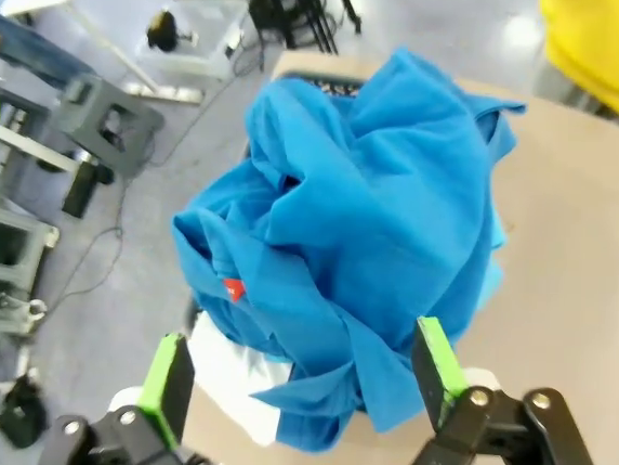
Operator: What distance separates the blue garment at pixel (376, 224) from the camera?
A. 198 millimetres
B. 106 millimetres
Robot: A
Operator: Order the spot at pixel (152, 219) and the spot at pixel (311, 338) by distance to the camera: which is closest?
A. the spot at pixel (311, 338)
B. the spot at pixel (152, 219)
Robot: A
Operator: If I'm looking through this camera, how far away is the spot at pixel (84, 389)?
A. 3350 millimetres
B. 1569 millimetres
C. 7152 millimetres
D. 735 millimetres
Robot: B
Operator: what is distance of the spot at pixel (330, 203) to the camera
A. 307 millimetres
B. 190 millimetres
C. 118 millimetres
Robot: B
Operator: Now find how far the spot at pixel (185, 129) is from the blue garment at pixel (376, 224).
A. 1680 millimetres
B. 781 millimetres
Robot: A
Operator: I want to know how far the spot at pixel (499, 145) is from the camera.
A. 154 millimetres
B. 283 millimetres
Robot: B
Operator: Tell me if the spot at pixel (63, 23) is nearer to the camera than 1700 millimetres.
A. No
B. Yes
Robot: A
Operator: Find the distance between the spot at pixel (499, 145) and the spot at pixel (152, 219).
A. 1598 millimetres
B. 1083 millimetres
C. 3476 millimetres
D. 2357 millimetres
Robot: A
